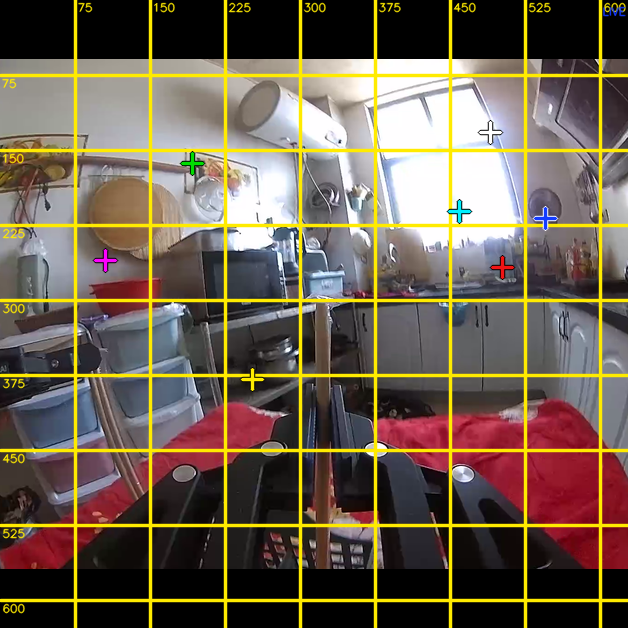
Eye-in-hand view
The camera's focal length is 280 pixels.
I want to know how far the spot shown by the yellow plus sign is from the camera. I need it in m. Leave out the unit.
1.4

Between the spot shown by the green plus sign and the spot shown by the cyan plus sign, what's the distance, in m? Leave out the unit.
2.0

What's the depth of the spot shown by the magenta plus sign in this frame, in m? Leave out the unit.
1.0

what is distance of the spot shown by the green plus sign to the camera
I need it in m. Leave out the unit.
1.3

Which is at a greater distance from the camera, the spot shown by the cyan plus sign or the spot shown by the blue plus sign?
spot shown by the cyan plus sign

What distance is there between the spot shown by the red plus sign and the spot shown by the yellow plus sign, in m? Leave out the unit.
1.9

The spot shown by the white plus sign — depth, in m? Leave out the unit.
1.7

